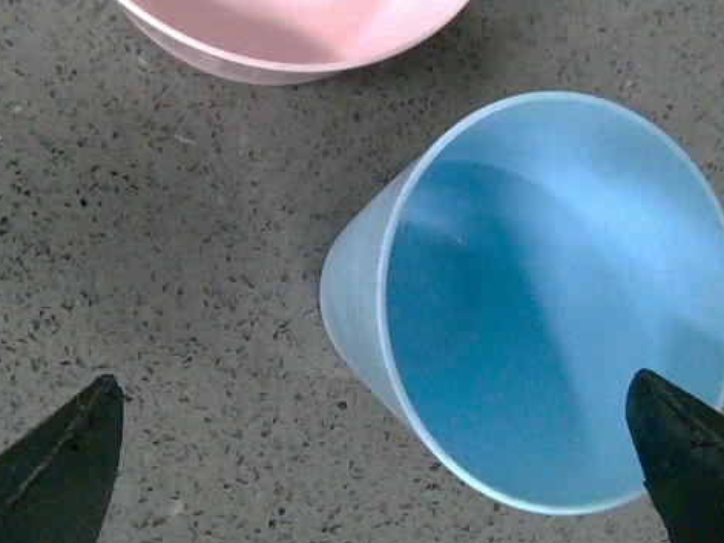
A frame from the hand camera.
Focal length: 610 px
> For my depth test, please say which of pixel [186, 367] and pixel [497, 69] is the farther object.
pixel [497, 69]
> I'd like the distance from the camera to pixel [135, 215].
approx. 16.7 centimeters
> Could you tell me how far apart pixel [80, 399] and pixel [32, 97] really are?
approx. 11.0 centimeters
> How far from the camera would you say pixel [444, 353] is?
approx. 18.6 centimeters
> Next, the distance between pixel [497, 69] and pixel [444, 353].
approx. 9.6 centimeters
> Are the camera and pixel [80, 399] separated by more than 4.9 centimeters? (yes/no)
yes
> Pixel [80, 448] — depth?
approx. 8.1 centimeters
